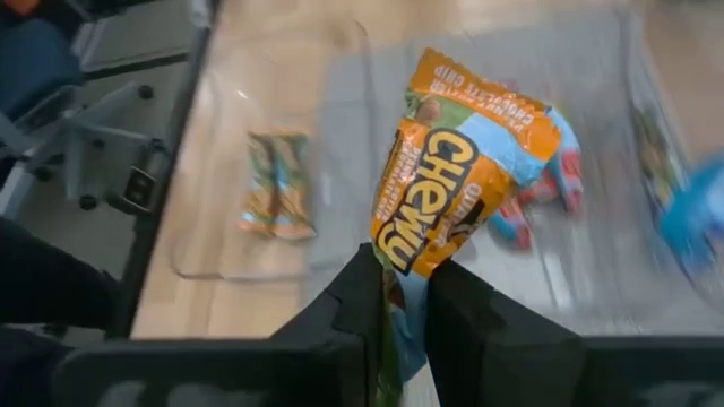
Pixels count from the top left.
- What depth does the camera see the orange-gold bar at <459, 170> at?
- 9 centimetres
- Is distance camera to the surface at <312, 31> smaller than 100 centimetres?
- yes
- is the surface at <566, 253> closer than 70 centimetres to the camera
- yes
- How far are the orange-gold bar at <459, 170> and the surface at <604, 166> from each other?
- 33 centimetres
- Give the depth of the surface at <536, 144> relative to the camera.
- 8 centimetres
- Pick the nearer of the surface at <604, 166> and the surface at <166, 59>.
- the surface at <604, 166>
